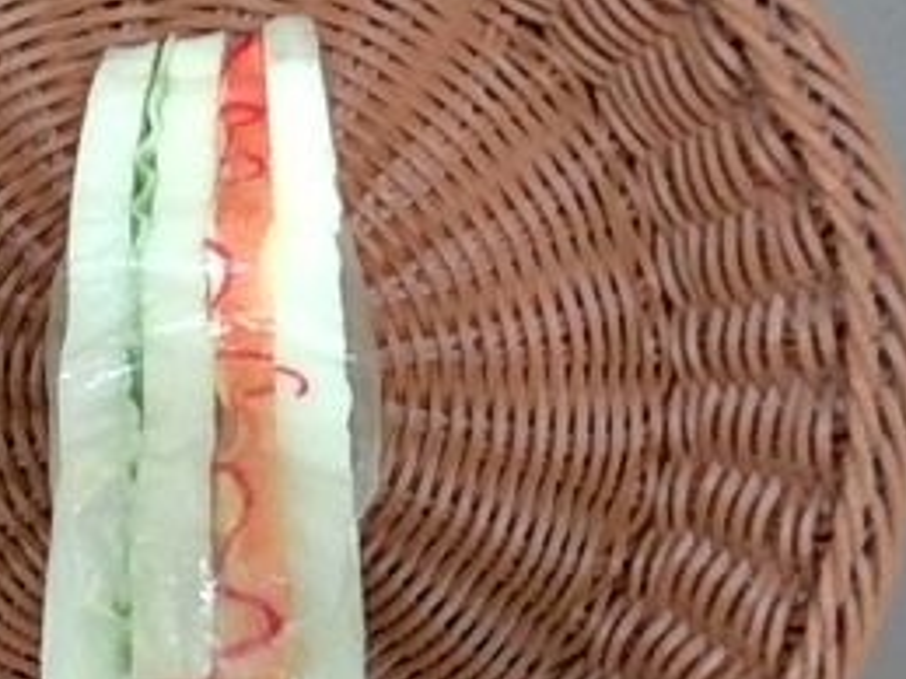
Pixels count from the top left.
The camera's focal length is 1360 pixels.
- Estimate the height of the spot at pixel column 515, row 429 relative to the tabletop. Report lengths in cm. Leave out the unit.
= 1.9
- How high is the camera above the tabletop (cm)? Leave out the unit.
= 31.7
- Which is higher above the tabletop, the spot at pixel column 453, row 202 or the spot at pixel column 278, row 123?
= spot at pixel column 278, row 123
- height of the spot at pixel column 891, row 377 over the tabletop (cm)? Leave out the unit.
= 5.8
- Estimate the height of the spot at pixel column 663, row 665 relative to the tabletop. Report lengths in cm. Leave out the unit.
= 3.3
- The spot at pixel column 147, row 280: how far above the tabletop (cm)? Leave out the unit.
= 7.9
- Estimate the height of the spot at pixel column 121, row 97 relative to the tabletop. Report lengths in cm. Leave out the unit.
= 4.7
